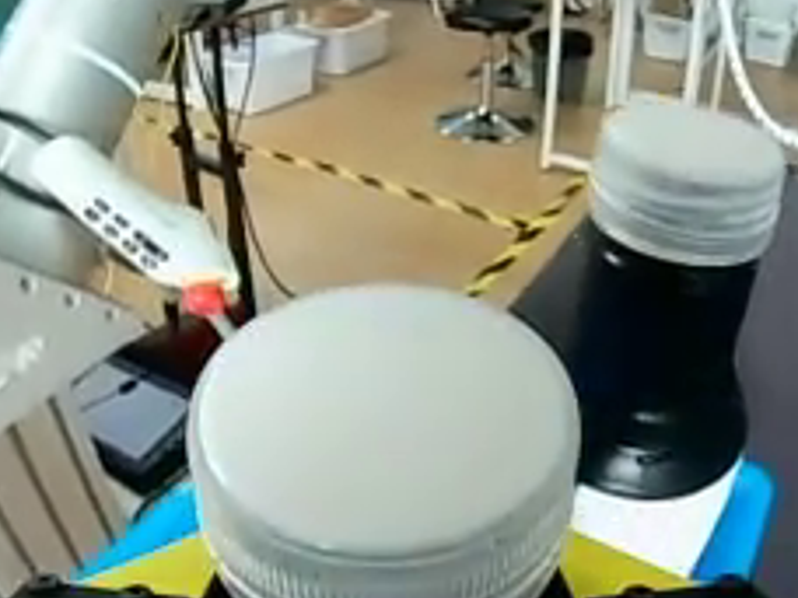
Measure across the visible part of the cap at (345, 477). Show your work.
Physical size: about 4.0 cm
Edges: (194, 477), (575, 477)
Apparent size = 575 - 194 = 381 px
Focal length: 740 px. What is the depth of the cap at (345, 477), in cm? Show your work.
Distance from the camera = focal length * physical size / apparent size = 740 * 4.0 / 381 = 7.8 cm
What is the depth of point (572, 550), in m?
0.102
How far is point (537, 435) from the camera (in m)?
0.075
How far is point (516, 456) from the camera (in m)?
0.073
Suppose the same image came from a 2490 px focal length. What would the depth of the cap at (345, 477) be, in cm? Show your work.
Distance from the camera = focal length * physical size / apparent size = 2490 * 4.0 / 381 = 26.1 cm
